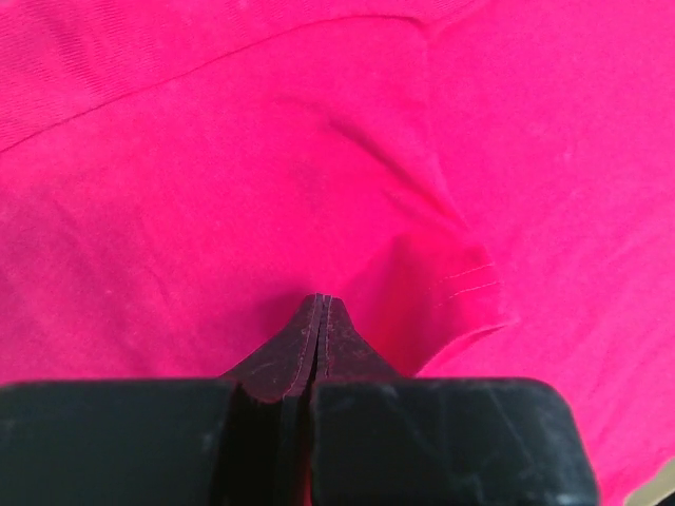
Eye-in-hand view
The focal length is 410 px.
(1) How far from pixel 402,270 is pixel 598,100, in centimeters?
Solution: about 10.9 cm
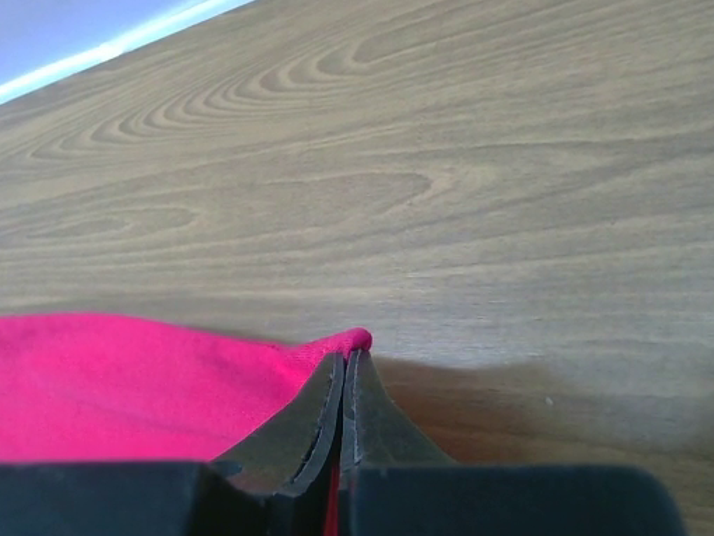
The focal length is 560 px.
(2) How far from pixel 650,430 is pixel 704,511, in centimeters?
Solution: about 2.6 cm
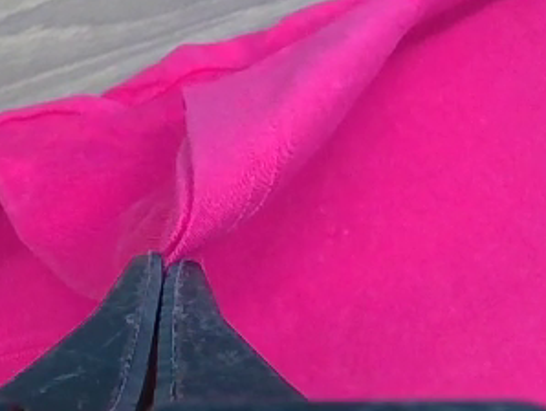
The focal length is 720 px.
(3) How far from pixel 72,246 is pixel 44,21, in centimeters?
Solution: about 12.8 cm
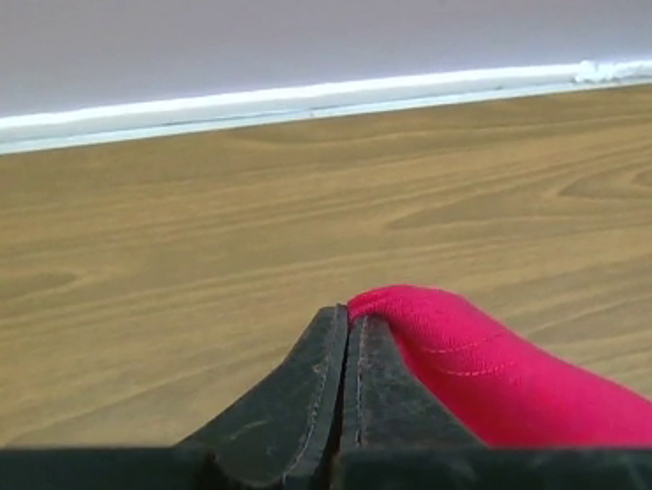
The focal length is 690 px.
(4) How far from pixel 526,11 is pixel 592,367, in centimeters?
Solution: about 19.2 cm
